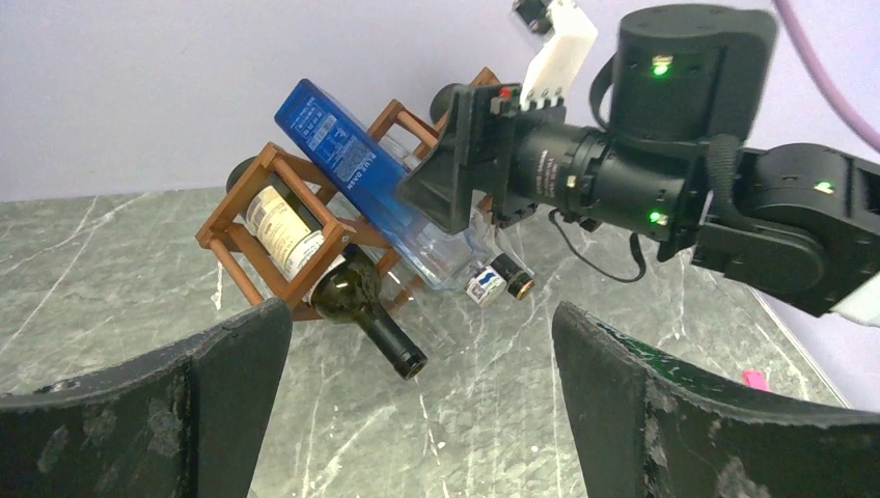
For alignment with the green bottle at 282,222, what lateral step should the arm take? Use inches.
6.0 inches to the left

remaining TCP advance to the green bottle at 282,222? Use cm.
22.1 centimeters

